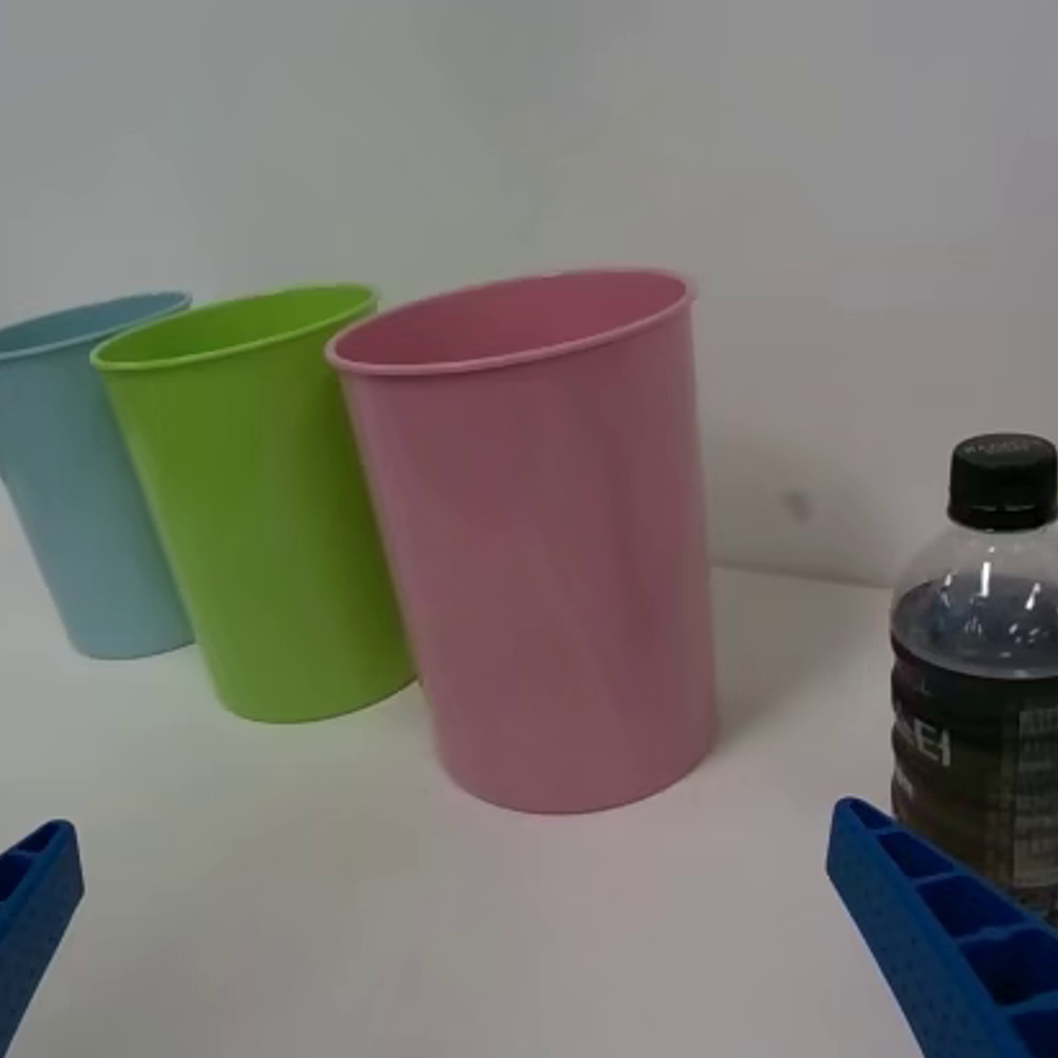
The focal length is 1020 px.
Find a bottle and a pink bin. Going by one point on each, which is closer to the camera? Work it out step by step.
Bottle: pixel (995, 681), depth ≈ 31.8 cm
Pink bin: pixel (540, 535), depth ≈ 41.8 cm
Compare the depths: 31.8 < 41.8
Closer to the camera: bottle
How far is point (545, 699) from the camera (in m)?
0.46
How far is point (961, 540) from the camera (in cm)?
33.2
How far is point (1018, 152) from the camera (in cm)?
47.7
